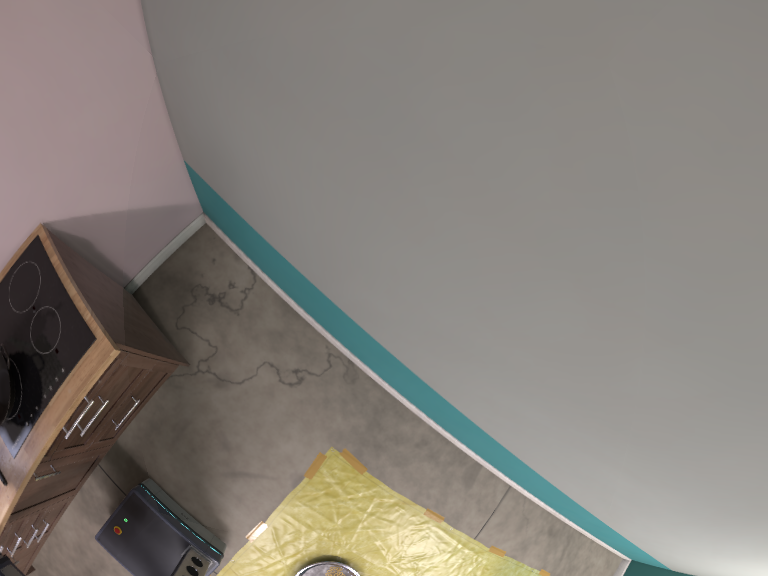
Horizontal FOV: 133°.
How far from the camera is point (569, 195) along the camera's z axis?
0.344m

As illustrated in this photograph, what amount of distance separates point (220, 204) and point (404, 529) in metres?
2.000

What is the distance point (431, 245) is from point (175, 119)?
1.106 m

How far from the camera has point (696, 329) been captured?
31.3cm

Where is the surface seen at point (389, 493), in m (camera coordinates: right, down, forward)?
(0.031, 1.165, 1.635)

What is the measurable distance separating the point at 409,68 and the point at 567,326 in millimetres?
470

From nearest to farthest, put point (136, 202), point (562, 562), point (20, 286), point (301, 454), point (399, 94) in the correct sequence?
point (399, 94)
point (20, 286)
point (136, 202)
point (301, 454)
point (562, 562)

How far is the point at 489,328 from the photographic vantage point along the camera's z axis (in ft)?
2.233

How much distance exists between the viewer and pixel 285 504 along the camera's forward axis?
1470mm

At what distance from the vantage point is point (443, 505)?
168.7 centimetres

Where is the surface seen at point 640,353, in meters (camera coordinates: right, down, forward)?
(0.418, 0.107, 0.421)

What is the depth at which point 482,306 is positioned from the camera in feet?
2.098

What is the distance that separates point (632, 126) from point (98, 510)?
254.3 cm

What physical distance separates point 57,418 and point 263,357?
1143mm

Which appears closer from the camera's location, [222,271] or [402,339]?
[402,339]

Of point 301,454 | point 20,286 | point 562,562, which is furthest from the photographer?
point 562,562

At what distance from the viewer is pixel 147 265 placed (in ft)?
5.050

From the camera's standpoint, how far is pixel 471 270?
0.581m

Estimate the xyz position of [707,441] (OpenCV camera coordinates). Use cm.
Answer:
(67.4, 32.0, 40.0)

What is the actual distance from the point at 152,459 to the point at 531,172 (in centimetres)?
204.1

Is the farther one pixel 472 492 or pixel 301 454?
pixel 472 492

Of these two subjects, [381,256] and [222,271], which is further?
[222,271]

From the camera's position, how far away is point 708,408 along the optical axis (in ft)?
1.187
